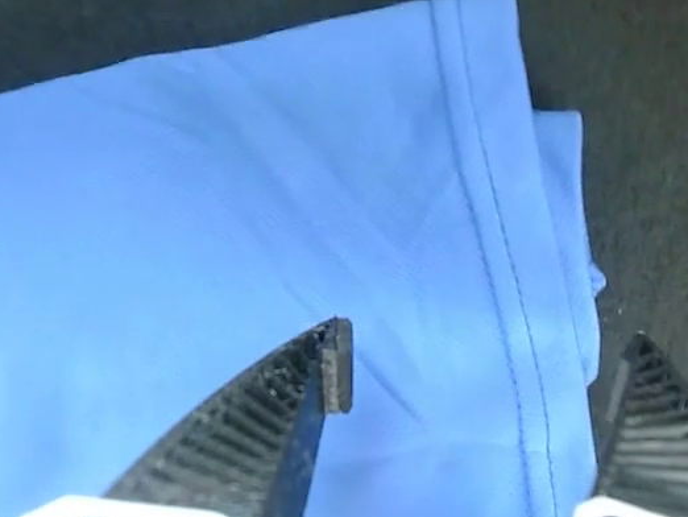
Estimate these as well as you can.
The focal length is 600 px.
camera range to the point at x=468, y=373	15.3 cm
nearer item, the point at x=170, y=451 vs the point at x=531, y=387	the point at x=170, y=451
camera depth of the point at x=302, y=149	15.7 cm
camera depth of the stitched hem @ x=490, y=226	14.7 cm
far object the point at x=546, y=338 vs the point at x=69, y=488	the point at x=69, y=488
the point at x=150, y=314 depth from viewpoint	16.6 cm
